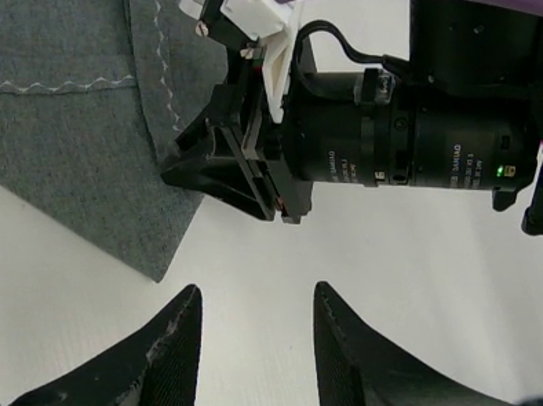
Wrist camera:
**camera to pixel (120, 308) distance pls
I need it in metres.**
0.35 metres

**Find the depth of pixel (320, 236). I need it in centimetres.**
46 centimetres

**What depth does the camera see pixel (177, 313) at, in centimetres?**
12 centimetres

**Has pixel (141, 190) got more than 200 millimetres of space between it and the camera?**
Yes

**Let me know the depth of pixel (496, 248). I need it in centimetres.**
60 centimetres

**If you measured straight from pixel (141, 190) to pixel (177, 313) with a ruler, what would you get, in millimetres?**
264 millimetres

